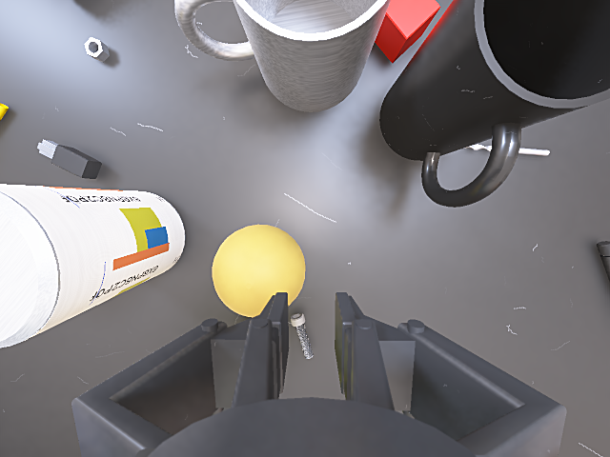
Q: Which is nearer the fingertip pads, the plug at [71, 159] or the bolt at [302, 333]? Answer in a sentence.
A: Checking the plug at [71, 159] against the bolt at [302, 333], the one nearer my gripper is the bolt.
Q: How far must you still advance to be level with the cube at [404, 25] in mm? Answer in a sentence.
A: Along where the gripper points, the separation between its tips and the cube at [404, 25] is 86 mm.
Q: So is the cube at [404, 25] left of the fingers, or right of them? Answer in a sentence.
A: With the gripper as reference, the cube at [404, 25] sits to the right.
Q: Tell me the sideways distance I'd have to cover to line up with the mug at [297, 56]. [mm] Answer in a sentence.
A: The left-right offset of the mug at [297, 56] with respect to the end effector is 7 mm to the left.
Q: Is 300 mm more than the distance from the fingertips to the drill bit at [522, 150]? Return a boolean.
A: true
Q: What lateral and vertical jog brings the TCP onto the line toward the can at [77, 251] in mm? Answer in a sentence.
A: Along its own axes, the gripper should go toward the can at [77, 251] by 109 mm to the left and 25 mm up.
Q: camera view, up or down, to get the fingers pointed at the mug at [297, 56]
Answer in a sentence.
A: To line up on the mug at [297, 56], the camera view shows the gripper should go up.
